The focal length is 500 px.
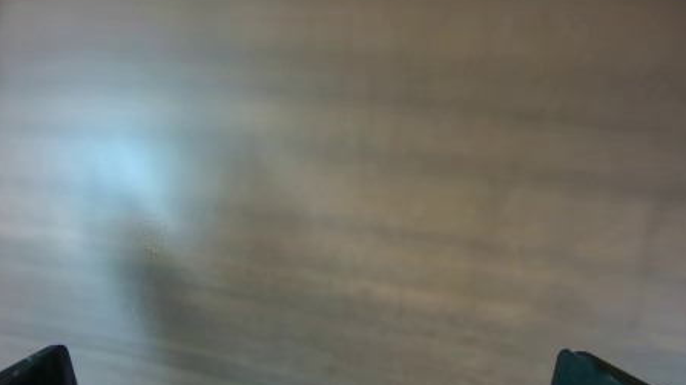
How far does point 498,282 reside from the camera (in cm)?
36.3

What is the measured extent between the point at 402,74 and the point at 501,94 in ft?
0.255

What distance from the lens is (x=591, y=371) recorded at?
0.279 ft

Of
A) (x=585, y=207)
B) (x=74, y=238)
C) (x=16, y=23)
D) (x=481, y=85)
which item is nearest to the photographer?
(x=585, y=207)

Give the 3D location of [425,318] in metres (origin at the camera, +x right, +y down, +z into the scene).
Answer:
(0.060, 0.092, 0.366)

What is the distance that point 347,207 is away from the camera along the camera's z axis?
0.391 meters

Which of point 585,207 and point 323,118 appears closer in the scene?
point 585,207

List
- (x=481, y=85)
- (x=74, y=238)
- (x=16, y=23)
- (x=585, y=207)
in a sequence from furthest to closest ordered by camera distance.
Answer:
1. (x=16, y=23)
2. (x=74, y=238)
3. (x=481, y=85)
4. (x=585, y=207)

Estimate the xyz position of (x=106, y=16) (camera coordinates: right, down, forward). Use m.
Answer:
(-0.226, -0.169, 0.463)

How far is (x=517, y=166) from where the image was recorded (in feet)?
1.233

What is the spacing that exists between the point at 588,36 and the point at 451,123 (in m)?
0.123

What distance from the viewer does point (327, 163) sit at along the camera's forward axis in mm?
400

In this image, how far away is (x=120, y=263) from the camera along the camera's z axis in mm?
414

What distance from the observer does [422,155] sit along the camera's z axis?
38.9cm

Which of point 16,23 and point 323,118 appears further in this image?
point 16,23

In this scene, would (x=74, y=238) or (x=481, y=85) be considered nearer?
(x=481, y=85)

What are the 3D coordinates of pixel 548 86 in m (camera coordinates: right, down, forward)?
(0.156, -0.081, 0.383)

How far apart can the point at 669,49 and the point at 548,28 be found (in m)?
0.086

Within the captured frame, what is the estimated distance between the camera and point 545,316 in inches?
13.92

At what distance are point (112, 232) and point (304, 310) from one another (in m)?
0.182

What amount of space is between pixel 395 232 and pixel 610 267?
0.151 m

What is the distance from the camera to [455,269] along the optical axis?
0.370m

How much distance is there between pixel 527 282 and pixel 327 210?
156 millimetres
